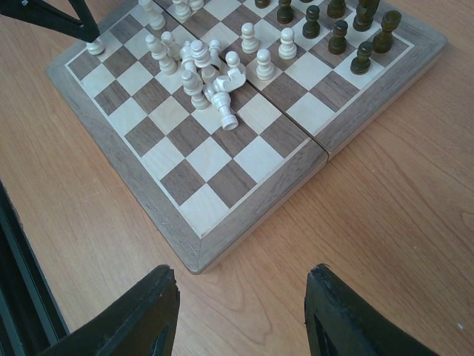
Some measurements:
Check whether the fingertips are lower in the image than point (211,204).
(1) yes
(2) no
1
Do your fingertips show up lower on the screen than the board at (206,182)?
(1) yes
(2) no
1
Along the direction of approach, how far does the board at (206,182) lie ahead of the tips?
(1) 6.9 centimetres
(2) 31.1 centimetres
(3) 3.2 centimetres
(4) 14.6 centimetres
4
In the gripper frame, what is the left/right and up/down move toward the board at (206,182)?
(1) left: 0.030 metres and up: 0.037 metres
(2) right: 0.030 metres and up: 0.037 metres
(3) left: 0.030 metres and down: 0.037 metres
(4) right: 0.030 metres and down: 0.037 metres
3
